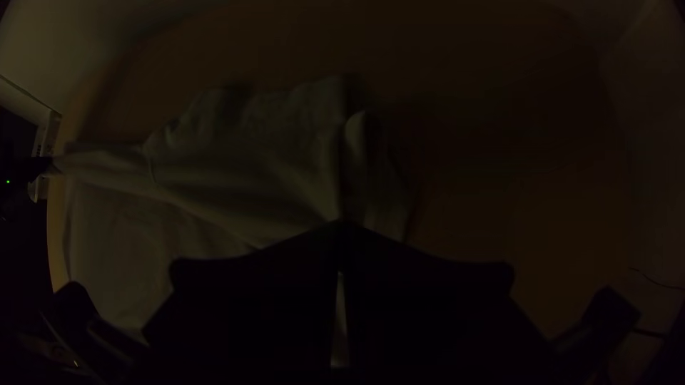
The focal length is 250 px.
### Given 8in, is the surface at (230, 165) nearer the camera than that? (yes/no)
yes

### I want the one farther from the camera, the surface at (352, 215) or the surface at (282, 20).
That would be the surface at (282, 20).

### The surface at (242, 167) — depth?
That's 6.4in.

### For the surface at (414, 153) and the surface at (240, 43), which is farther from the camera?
The surface at (240, 43), I'd say.

